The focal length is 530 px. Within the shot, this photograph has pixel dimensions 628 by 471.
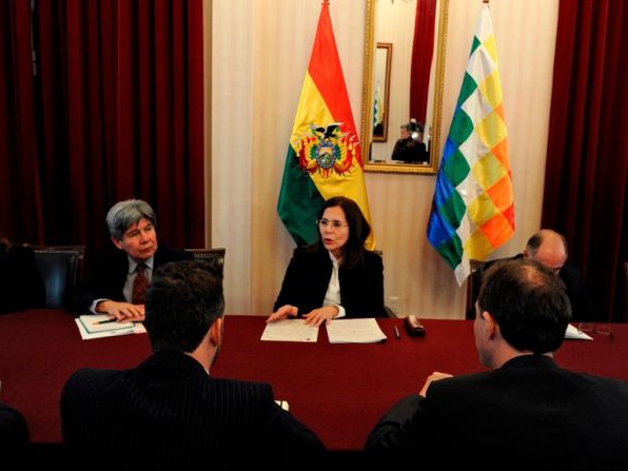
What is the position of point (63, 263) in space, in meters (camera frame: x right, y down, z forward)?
(-1.23, 0.14, 2.66)

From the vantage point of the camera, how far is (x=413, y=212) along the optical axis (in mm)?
3813

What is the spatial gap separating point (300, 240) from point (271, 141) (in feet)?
2.37

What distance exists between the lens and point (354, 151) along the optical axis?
349 cm

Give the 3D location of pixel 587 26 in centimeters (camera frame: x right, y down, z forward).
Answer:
(182, -139, 351)

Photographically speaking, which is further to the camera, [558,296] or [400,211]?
[400,211]

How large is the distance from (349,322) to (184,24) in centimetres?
220

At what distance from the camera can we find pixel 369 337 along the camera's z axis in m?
2.02

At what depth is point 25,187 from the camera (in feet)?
10.9

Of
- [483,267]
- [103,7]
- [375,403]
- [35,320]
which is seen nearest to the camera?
[375,403]

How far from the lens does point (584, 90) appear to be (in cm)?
358

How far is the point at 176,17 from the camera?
328cm

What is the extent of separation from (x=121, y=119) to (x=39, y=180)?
24.9 inches

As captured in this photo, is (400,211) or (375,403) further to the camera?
(400,211)

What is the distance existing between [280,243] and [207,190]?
2.07ft

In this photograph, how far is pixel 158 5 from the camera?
3257 millimetres

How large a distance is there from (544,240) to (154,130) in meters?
2.40

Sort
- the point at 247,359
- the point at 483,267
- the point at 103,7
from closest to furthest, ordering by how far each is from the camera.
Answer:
the point at 247,359 < the point at 483,267 < the point at 103,7

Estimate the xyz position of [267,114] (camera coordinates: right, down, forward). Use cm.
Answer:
(-32, -82, 365)

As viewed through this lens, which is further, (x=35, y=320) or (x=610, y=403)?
(x=35, y=320)

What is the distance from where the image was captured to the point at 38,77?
3316 millimetres

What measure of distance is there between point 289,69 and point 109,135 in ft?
4.07

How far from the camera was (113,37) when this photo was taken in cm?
329
